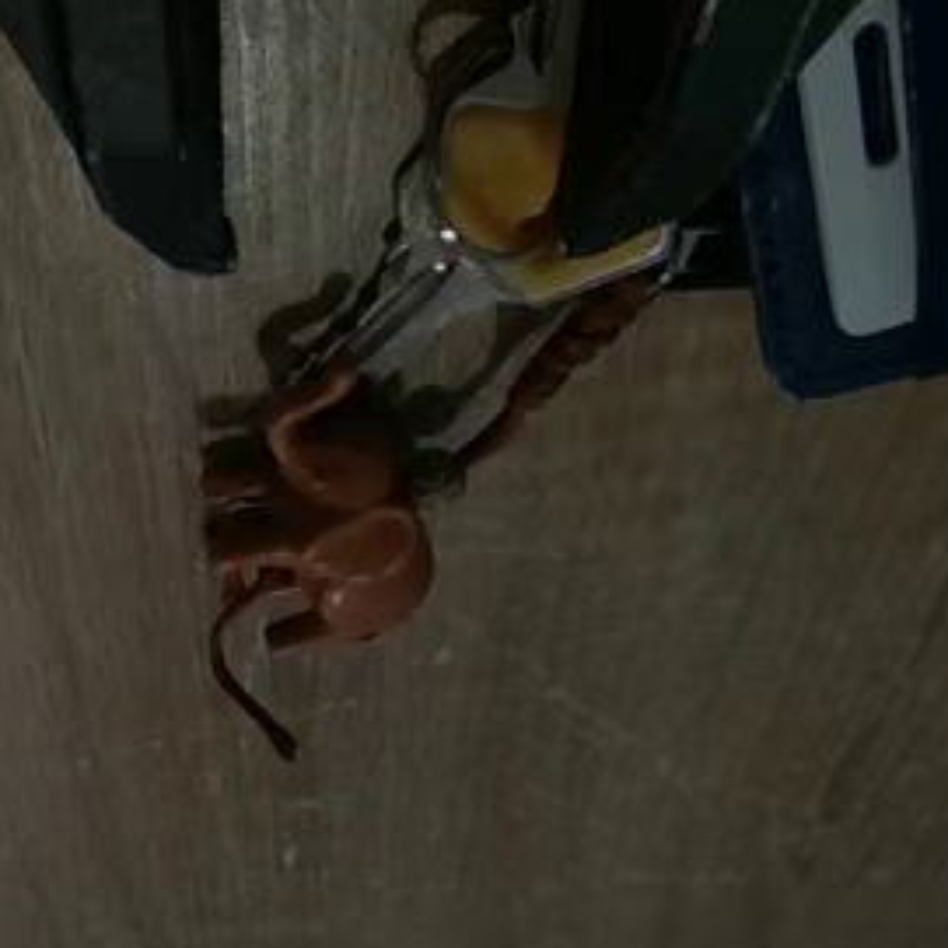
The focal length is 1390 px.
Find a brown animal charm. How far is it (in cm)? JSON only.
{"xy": [309, 508], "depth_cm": 15.7}
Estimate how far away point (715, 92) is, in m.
0.082
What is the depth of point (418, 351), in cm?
15.0
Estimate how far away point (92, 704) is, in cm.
19.3
